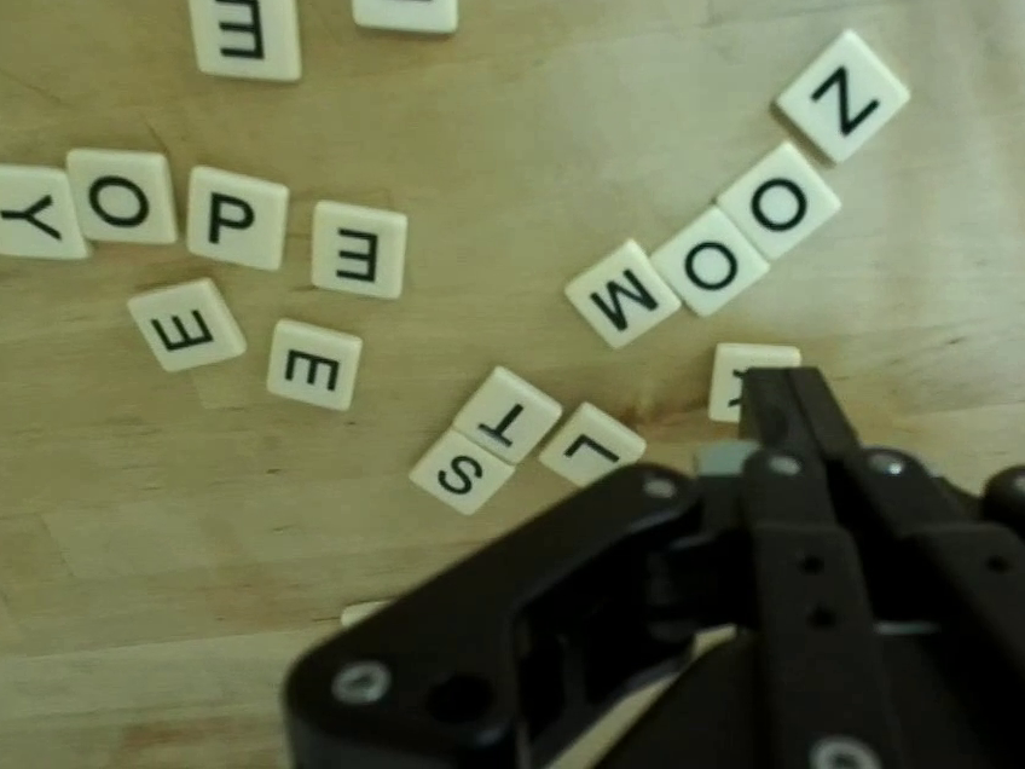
- need width of the white tile seen at x=839, y=102
(in centimeters)
= 1.9
